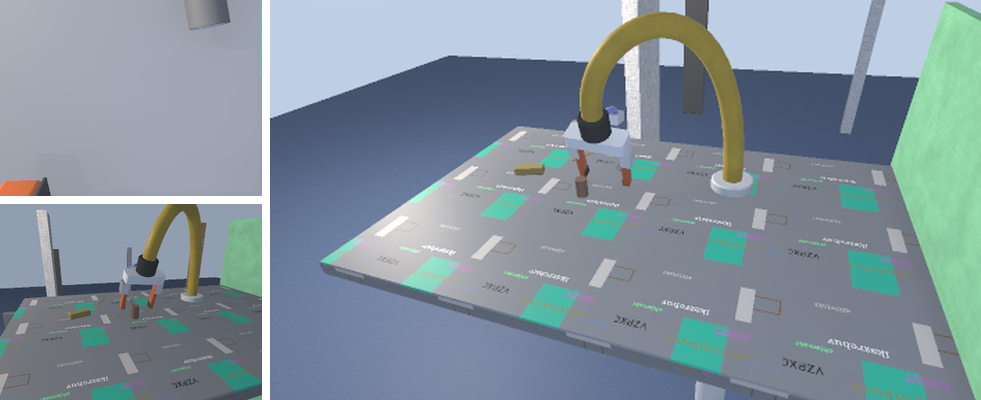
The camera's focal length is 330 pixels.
Operator: how far the surface at (153, 26) from the surface at (197, 152)
1) 2 centimetres
2) 5 centimetres
Robot: 2)
Operator: What's the z-distance of the surface at (142, 68) from the camera?
1) 8 centimetres
2) 12 centimetres
Robot: 2)
Operator: i need the depth for the surface at (167, 184)
1) 18 centimetres
2) 13 centimetres
Robot: 2)
Operator: What distance is there between the surface at (142, 68) and the surface at (167, 184)?
1) 3 centimetres
2) 4 centimetres
Robot: 2)
Operator: From the camera, how far is the surface at (63, 117)?
1) 23 centimetres
2) 8 centimetres
3) 4 centimetres
4) 13 centimetres
Robot: 4)
Operator: What's the depth of the surface at (36, 11) in this frame?
1) 21 centimetres
2) 8 centimetres
3) 13 centimetres
Robot: 3)
Operator: Distance of the surface at (63, 117) relative to the surface at (231, 102)?
1) 6 centimetres
2) 12 centimetres
3) 3 centimetres
Robot: 1)
